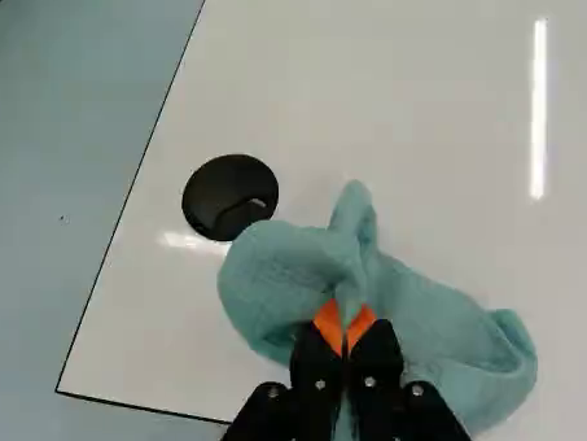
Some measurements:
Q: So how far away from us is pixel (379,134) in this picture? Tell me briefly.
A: The range from the camera to pixel (379,134) is 31.0 cm.
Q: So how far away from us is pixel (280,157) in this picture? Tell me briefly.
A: The range from the camera to pixel (280,157) is 31.6 cm.
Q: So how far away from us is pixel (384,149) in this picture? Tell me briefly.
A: The range from the camera to pixel (384,149) is 30.2 cm.
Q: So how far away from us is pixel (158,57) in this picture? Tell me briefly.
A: The range from the camera to pixel (158,57) is 152.2 cm.
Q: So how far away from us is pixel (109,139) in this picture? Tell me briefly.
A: The range from the camera to pixel (109,139) is 138.0 cm.
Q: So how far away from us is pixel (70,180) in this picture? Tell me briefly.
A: The range from the camera to pixel (70,180) is 132.9 cm.
